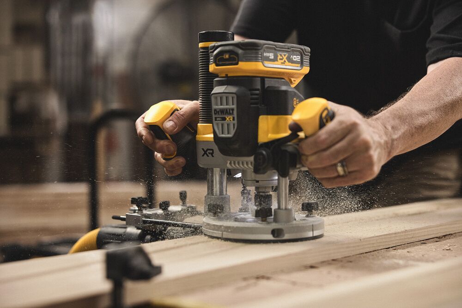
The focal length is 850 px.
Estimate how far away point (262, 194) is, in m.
1.225
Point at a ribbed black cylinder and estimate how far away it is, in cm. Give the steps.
Location: (206, 73)
Edges: (202, 122), (213, 31)
Apparent span = √((213 - 202)² + (122 - 31)²) = 92 px
Real span ≈ 13.4 cm
Depth = focal length × real span / apparent span = 850 × 13.4 / 92 = 123.8 cm
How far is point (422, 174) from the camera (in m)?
1.830
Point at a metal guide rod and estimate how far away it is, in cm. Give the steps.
Location: (282, 193)
Edges: (282, 177), (283, 209)
Apparent span = √((283 - 282)² + (209 - 177)²) = 32 px
Real span ≈ 4.5 cm
Depth = focal length × real span / apparent span = 850 × 4.5 / 32 = 119.5 cm
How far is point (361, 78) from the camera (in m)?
1.816
